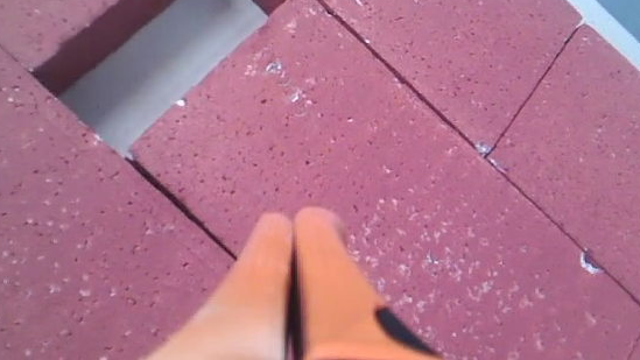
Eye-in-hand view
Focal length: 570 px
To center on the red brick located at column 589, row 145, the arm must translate right.
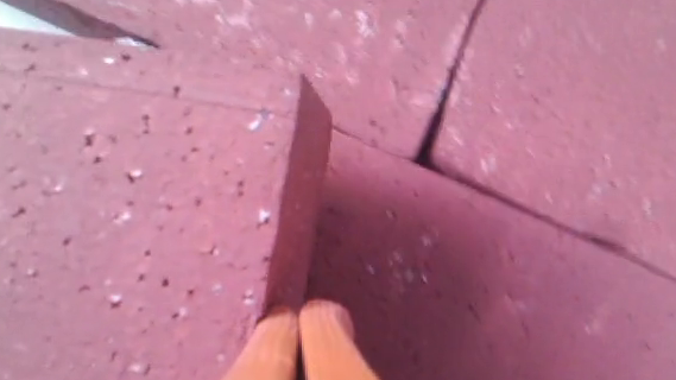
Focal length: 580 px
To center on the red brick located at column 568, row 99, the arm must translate right.
